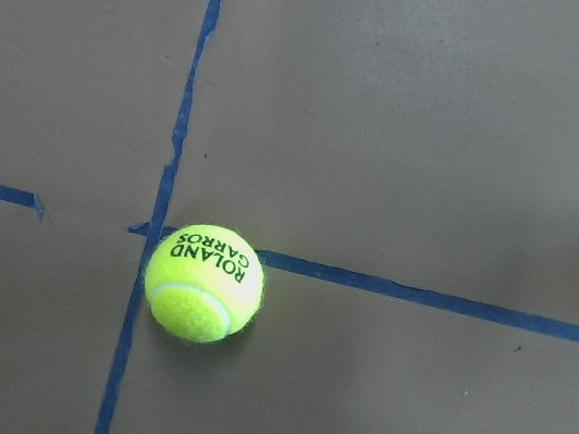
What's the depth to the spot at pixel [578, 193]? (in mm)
319mm.
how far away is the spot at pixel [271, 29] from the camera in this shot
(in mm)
343mm.
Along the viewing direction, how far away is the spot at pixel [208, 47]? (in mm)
346mm.
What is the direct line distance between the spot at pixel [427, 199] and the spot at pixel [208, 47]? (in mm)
181mm.
